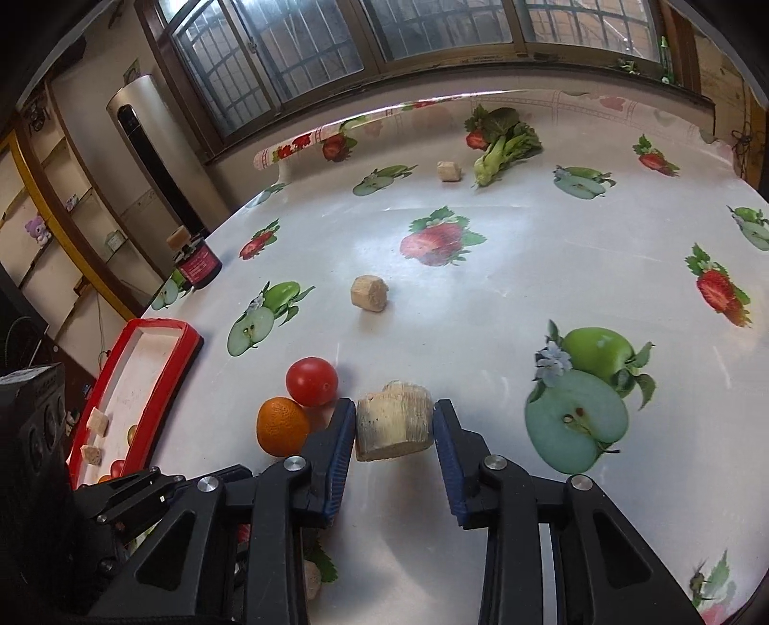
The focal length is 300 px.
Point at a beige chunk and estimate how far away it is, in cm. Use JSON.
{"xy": [393, 425], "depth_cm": 11.5}
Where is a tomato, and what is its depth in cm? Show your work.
Location: (311, 381)
Edges: (311, 356), (311, 407)
Apparent size = 407 - 356 = 51 px
Real size ≈ 3.0 cm
Distance = focal length × real size / apparent size = 300 × 3.0 / 51 = 17.6 cm
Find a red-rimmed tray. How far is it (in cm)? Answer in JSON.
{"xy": [159, 379], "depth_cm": 21.3}
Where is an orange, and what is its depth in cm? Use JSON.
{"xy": [281, 425], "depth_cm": 14.7}
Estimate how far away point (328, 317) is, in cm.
22.9
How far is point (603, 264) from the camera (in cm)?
17.8
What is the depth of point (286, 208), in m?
0.428
